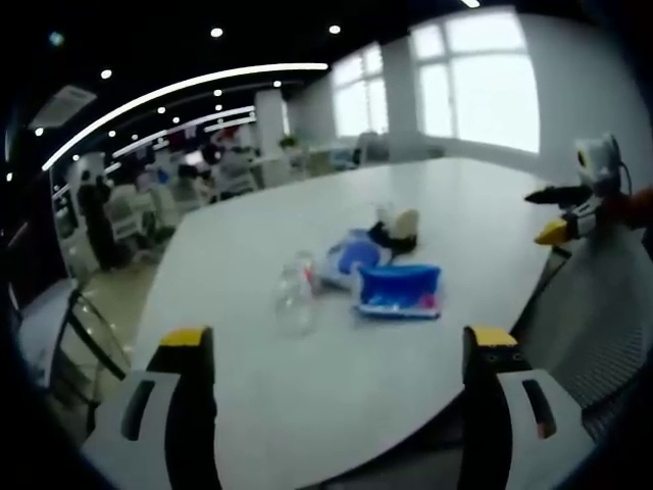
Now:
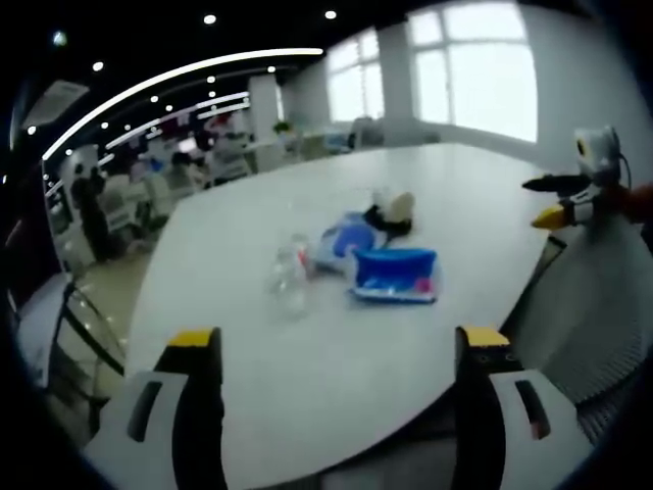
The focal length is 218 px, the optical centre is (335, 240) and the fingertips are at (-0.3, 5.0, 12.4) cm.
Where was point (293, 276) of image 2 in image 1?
[299, 293]
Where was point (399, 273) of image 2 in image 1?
[403, 289]
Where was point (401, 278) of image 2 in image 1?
[405, 294]
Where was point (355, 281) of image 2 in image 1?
[360, 298]
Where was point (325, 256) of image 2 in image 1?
[331, 273]
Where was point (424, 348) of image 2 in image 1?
[429, 362]
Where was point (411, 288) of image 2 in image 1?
[415, 304]
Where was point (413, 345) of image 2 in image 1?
[417, 359]
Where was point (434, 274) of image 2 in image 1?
[438, 290]
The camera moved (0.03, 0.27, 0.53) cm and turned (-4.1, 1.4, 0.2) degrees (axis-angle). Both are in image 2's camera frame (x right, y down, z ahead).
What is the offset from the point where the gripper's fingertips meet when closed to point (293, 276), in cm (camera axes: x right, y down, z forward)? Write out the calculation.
Same point in image 1: (299, 293)
Lens distortion: small
With the camera's turn undone = (299, 293) rotated by (4.1, -1.4, -0.2) degrees = (294, 277)
Disparity in x = 294 − 293 = 1 px, too small to triangulate
Estimated depth ≈ 30.8 cm
Right of the camera ≈ -6.1 cm
Down from the camera ≈ 5.3 cm
From the fingertips = (right, down, depth) − fingertips = (-6.1, 5.3, 30.8) − (-0.3, 5.0, 12.4) = (-5.8, 0.3, 18.4) cm
If I closed now, would that point be between the fingertips? no
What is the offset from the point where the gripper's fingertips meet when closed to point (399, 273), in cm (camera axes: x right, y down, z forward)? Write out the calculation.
Same point in image 1: (403, 289)
Lens distortion: small
With the camera's turn undone = (403, 289) rotated by (4.1, -1.4, -0.2) degrees = (396, 272)
Disparity in x = 396 − 399 = -3 px, too small to triangulate
Estimated depth ≈ 30.6 cm
Right of the camera ≈ 9.3 cm
Down from the camera ≈ 4.8 cm
From the fingertips = (right, down, depth) − fingertips = (9.3, 4.8, 30.6) − (-0.3, 5.0, 12.4) = (9.6, -0.2, 18.2) cm
If I closed now, would that point be between the fingertips? no
